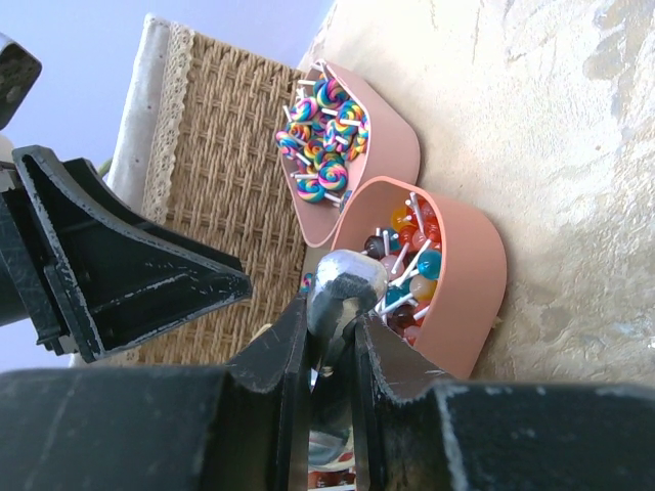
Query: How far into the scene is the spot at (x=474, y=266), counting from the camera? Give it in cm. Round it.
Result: About 16 centimetres.
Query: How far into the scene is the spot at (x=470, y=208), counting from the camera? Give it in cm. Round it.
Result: About 19 centimetres.
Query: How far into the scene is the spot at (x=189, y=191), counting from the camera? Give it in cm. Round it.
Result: About 36 centimetres.
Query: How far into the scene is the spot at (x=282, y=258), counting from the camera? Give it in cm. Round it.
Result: About 39 centimetres.
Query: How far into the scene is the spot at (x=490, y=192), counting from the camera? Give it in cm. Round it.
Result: About 20 centimetres.
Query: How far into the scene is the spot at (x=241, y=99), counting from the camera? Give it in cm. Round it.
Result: About 38 centimetres.
